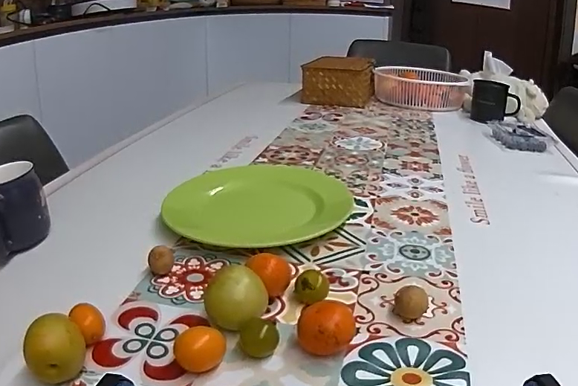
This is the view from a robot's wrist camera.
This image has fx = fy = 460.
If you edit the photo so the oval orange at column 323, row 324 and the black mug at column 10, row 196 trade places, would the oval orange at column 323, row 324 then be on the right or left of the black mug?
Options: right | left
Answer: left
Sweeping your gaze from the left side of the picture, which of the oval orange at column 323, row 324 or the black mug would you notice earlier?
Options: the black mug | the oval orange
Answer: the black mug
